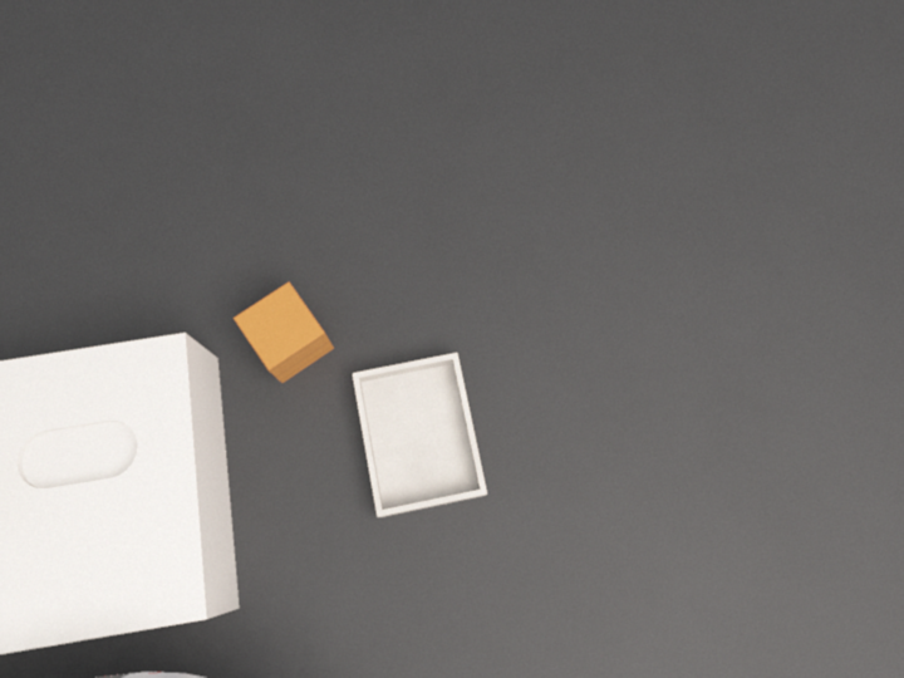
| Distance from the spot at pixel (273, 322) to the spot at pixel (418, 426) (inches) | 3.8 |
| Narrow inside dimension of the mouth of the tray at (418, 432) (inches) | 2.0 |
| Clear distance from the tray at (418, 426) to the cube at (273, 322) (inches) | 0.9 |
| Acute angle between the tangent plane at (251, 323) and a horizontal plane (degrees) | 0 |
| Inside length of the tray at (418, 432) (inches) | 2.8 |
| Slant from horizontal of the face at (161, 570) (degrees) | 0 |
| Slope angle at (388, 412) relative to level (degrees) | 0 |
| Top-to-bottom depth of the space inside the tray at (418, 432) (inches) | 0.5 |
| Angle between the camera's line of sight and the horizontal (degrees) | 75 |
